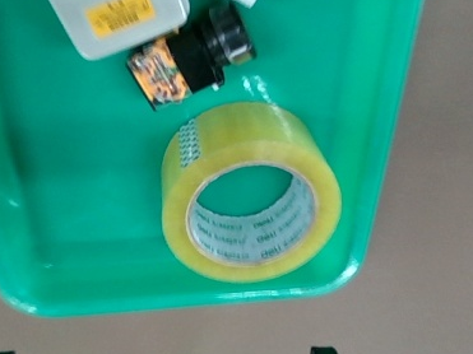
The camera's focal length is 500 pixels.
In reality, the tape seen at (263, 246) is 10.7 cm wide.
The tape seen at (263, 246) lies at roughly 33.9 cm from the camera.
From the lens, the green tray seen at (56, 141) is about 31.7 cm away.
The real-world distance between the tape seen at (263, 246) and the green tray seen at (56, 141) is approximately 15.4 cm.
